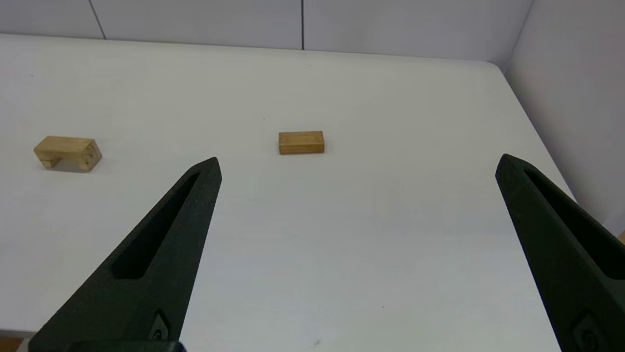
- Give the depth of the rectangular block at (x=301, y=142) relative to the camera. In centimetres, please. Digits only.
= 45.2
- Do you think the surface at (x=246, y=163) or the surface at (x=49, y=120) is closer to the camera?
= surface at (x=246, y=163)
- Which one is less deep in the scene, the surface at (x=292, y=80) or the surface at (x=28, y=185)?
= surface at (x=28, y=185)
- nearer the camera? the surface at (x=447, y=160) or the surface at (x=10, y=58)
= surface at (x=447, y=160)
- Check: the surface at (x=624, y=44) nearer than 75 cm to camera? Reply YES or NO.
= YES
